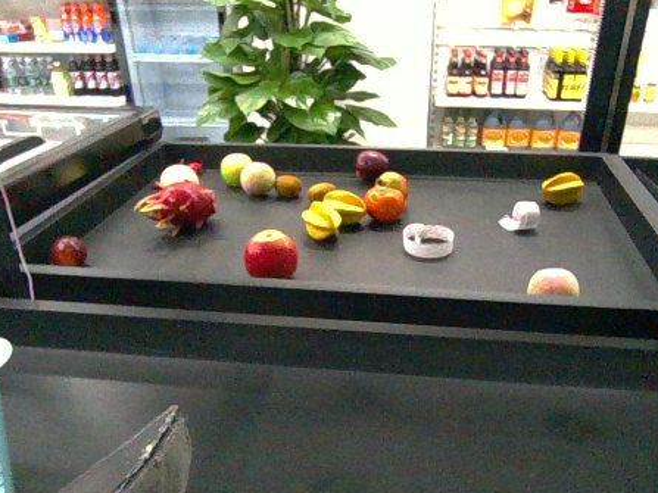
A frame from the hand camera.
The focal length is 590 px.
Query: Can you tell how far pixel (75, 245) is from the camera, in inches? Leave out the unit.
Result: 41.8
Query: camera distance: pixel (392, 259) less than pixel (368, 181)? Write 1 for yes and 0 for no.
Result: 1
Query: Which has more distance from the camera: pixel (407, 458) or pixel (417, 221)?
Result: pixel (417, 221)
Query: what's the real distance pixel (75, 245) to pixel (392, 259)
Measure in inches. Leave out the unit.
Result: 22.0
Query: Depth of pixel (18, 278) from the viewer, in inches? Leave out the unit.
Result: 37.2
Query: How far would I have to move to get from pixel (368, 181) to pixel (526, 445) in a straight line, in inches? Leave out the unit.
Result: 34.2
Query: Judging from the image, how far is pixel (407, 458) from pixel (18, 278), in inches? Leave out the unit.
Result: 26.5
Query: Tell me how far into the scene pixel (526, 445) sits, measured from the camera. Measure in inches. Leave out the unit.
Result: 26.1
